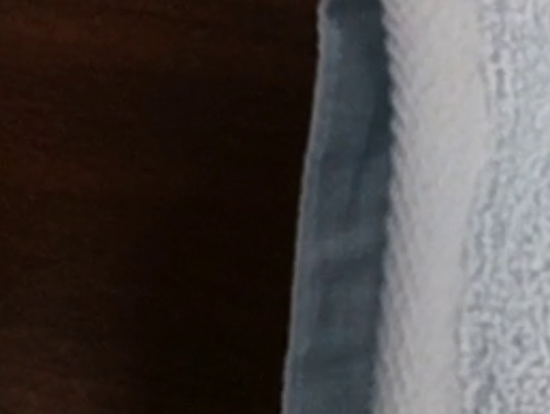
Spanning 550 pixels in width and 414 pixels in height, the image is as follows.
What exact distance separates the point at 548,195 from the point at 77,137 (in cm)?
8.1

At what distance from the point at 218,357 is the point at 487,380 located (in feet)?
0.150

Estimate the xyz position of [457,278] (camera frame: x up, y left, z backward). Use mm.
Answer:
(-12, -30, -115)

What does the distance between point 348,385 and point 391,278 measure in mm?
20

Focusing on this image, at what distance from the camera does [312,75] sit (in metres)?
0.120

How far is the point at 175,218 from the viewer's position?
0.390 ft

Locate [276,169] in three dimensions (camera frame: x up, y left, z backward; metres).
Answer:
(0.006, 0.000, -0.120)

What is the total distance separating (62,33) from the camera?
117mm

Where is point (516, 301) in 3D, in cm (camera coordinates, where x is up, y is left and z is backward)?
(-1.6, -4.1, -11.7)

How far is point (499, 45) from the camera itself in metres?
0.114

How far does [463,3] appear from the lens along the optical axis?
0.370ft

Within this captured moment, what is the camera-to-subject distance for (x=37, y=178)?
0.117m

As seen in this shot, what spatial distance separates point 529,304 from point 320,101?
0.050m

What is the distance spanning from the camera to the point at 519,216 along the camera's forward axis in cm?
11.7

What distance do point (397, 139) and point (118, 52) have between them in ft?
0.160

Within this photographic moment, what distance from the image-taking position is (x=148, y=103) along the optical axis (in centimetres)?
11.8

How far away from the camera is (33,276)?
0.386 feet
